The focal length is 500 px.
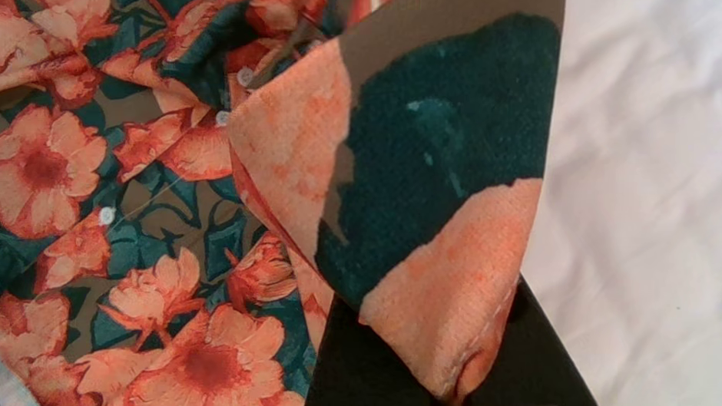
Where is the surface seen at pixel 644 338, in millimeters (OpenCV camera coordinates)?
(173, 82, 296)

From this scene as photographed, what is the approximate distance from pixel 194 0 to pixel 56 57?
0.128 metres

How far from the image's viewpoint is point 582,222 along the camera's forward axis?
1.035ft

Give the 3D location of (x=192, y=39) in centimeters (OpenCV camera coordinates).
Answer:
(-11.8, -11.5, 34.4)

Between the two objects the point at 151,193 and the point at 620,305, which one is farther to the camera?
the point at 151,193

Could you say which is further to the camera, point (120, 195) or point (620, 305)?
point (120, 195)

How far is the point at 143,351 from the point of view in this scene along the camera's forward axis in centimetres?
33.8

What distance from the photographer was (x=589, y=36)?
340mm

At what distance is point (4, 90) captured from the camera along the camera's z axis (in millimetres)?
383

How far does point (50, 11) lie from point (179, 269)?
0.241 m

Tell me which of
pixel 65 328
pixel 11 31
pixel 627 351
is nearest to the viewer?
pixel 627 351

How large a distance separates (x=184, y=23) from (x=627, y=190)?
12.88 inches

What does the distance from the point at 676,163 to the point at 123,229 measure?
1.242ft

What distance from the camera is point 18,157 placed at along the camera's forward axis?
376 mm

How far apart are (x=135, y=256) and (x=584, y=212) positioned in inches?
12.06

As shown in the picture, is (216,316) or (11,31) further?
(11,31)

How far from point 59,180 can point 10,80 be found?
90mm

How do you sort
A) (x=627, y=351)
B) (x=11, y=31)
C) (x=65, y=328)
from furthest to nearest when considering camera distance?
(x=11, y=31), (x=65, y=328), (x=627, y=351)

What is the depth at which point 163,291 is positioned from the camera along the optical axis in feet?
1.127

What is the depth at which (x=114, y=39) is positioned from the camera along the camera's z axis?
1.252 ft

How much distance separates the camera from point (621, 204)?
0.314m

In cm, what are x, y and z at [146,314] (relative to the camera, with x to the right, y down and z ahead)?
(-14.7, 7.6, 34.3)

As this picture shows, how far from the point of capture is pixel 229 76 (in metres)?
0.352
